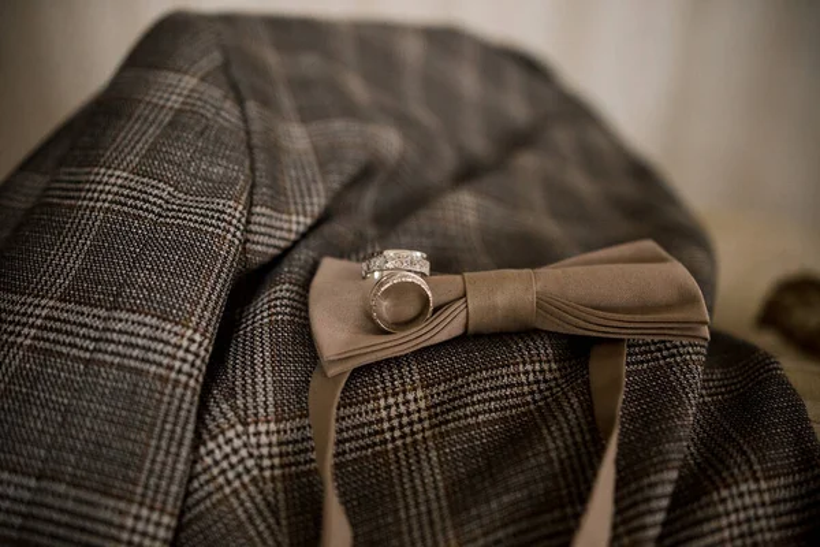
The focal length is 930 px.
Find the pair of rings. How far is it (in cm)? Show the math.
Location: (398, 289)
Endpoints: (392, 249), (405, 330)
Size in pixels = sqrt((405 - 392)^2 + (330 - 249)^2) = 82 px
Actual size: about 2.6 cm
Depth = focal length * actual size / size in pixels = 930 * 2.6 / 82 = 29.5 cm
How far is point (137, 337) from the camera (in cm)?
28.5
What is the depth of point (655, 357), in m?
0.302
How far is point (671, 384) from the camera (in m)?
0.297
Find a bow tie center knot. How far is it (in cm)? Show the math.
Location: (500, 301)
Endpoints: (468, 304), (535, 297)
Size in pixels = sqrt((535 - 468)^2 + (304 - 297)^2) = 67 px
Actual size: about 2.1 cm
Depth = focal length * actual size / size in pixels = 930 * 2.1 / 67 = 29.1 cm
